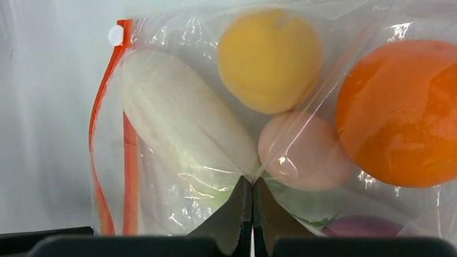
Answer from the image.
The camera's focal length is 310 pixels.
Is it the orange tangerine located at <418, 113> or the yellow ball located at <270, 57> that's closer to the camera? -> The orange tangerine.
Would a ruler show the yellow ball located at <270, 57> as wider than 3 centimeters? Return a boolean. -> True
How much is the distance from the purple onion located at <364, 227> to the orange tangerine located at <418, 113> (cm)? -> 7.1 centimeters.
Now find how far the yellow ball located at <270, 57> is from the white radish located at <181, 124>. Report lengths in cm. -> 6.4 centimeters.
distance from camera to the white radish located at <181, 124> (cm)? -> 18.1 centimeters.
